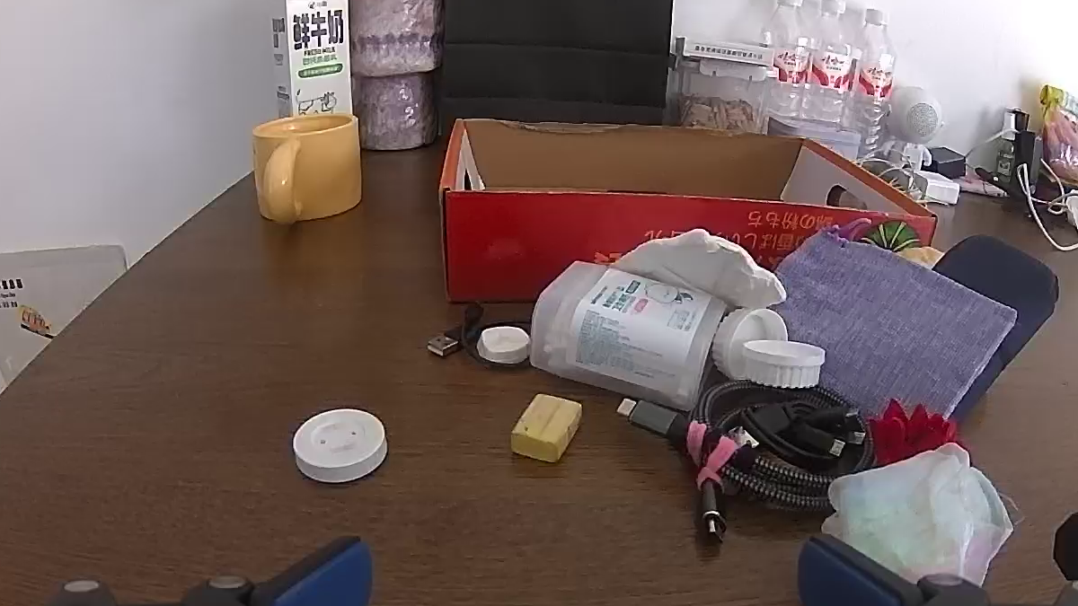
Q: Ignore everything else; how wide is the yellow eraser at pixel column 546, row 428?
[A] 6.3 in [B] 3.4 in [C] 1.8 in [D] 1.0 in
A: D
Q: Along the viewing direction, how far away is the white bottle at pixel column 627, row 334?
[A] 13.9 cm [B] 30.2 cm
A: B
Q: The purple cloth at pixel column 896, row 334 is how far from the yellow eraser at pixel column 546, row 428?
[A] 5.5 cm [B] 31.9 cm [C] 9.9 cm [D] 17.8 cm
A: D
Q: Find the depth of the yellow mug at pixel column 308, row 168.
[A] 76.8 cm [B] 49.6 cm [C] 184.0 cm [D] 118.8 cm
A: B
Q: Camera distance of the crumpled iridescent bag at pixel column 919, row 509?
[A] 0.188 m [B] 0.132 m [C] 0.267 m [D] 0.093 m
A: A
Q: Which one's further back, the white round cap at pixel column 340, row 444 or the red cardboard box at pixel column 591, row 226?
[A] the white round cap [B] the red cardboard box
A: B
